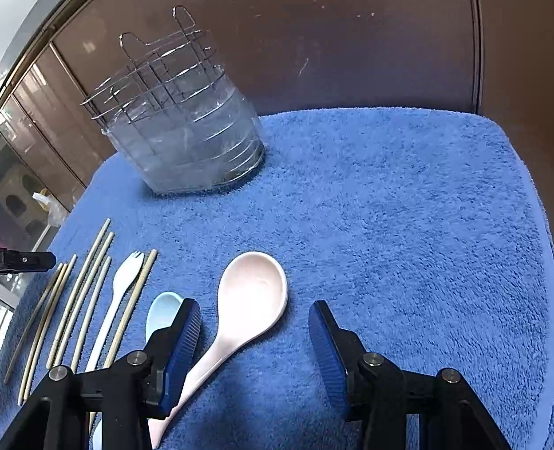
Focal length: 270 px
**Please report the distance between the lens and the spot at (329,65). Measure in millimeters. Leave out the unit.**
256

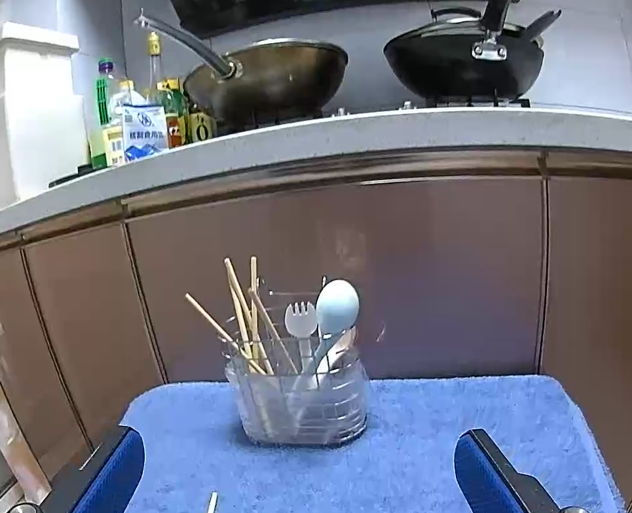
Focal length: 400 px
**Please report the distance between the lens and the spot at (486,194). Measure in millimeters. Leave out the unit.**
441

